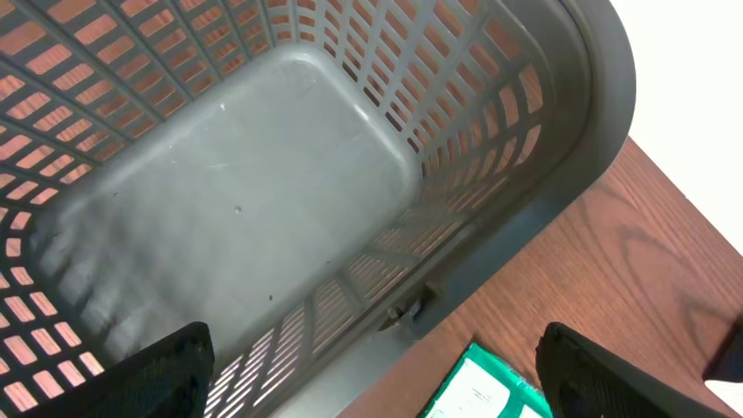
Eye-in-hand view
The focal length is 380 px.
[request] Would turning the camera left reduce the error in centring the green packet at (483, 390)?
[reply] no
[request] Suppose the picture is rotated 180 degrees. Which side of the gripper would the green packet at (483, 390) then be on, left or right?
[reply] left
